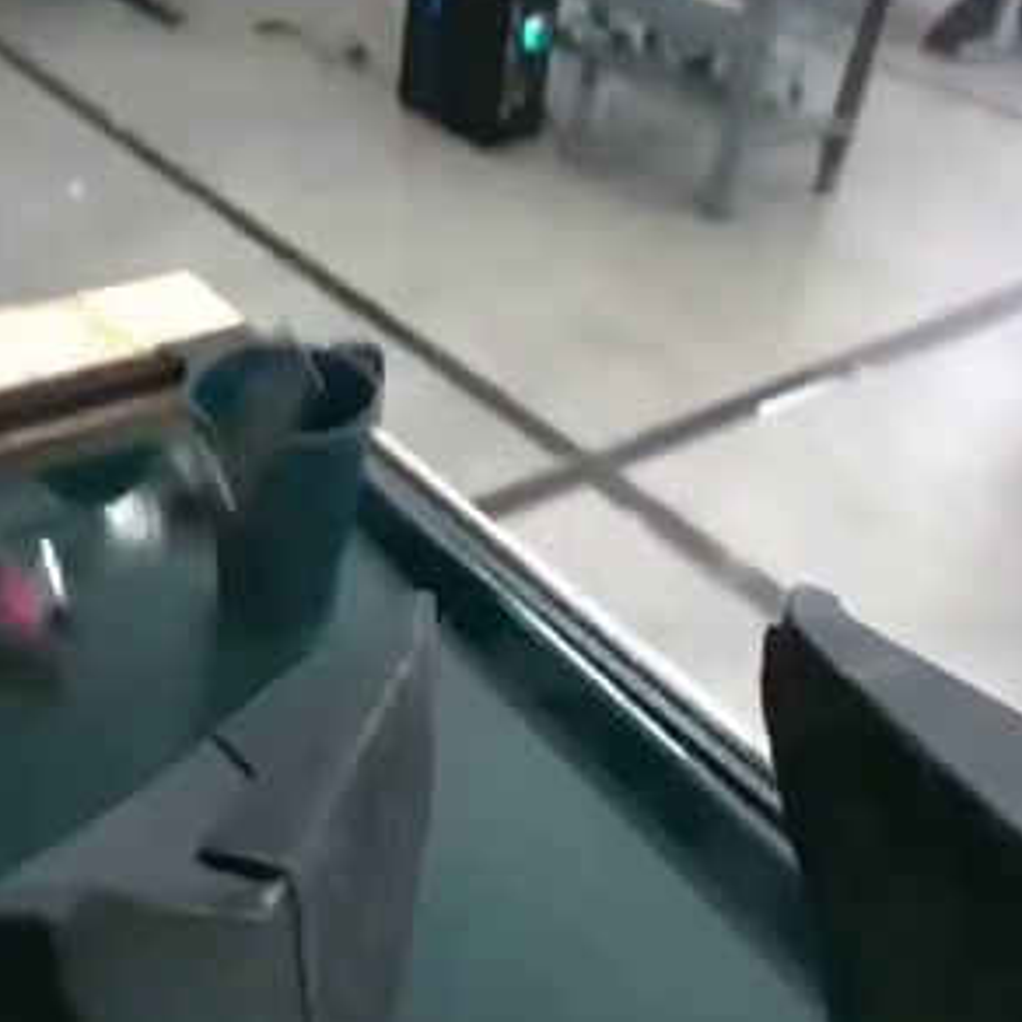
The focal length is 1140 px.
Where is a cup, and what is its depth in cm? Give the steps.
Pixel: (288, 397)
Opposite edges: (285, 344), (285, 631)
Size in the image = 631 - 344 = 287 px
True size ~ 13.1 cm
Distance from the camera = focal length * true size / size in the image = 1140 * 13.1 / 287 = 52.0 cm
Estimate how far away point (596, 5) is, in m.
3.734
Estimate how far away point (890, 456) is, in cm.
246.0
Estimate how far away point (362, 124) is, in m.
3.846
